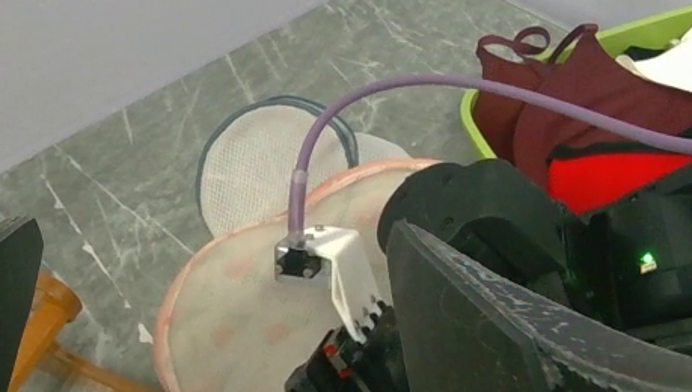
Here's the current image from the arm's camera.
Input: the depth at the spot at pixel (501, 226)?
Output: The spot at pixel (501, 226) sits about 294mm away.
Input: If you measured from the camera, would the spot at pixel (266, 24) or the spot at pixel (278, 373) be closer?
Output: That would be the spot at pixel (278, 373).
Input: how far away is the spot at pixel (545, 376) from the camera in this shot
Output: I'd say 80mm.
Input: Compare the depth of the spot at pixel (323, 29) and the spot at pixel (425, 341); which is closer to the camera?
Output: Pretty sure it's the spot at pixel (425, 341).
